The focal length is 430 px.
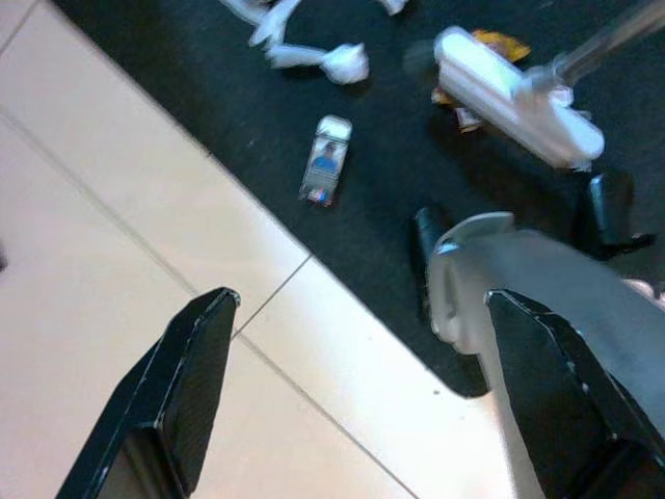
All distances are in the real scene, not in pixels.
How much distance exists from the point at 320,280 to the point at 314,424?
0.250m

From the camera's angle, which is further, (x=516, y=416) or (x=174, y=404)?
(x=516, y=416)

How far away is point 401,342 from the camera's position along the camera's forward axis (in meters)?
0.674

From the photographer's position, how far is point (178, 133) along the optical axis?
65.1cm

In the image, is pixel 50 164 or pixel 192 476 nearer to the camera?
pixel 192 476

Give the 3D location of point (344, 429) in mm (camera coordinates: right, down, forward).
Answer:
(13, 311, 700)

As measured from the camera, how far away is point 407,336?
2.202ft

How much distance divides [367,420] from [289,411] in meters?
0.132

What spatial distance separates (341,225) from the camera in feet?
2.135

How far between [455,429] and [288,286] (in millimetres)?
363

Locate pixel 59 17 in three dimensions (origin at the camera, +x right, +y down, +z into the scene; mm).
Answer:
(-426, -349, 641)

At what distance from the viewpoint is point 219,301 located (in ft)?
0.321

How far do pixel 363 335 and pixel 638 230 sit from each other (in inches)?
17.42

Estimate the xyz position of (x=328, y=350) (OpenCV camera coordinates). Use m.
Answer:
(-0.013, 0.174, 0.685)

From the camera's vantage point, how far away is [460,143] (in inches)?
24.26

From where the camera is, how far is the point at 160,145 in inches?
25.91

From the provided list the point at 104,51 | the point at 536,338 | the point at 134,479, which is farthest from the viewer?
the point at 104,51

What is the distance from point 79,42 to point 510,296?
0.770 meters

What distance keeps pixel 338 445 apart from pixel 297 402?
0.101 metres

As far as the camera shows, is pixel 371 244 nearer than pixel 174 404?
No

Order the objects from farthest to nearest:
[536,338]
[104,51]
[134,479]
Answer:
[104,51] > [536,338] > [134,479]

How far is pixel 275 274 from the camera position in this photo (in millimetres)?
674

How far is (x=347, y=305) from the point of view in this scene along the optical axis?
67.1 cm
